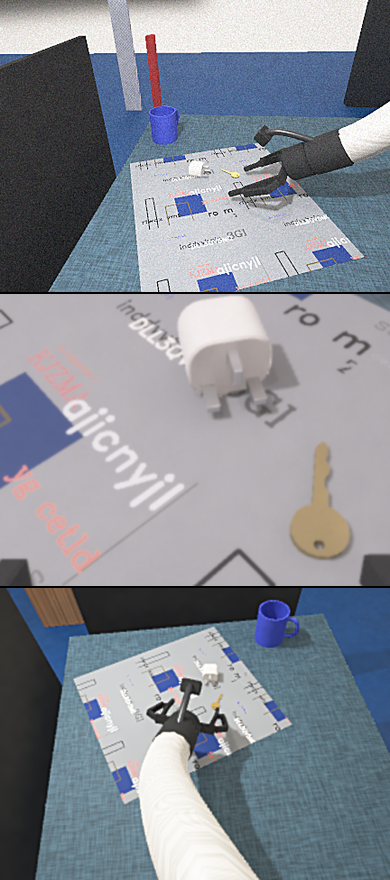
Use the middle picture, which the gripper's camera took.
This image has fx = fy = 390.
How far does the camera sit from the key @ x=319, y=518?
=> 14.7cm
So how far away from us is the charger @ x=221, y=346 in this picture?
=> 17.3cm
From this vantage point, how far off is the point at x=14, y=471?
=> 17.3cm
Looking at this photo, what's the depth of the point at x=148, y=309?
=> 24.5cm
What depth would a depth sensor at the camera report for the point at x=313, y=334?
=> 22.1cm
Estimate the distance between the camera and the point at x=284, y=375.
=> 20.2cm
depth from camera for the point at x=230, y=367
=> 17.1cm
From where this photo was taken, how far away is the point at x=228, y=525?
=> 15.1cm
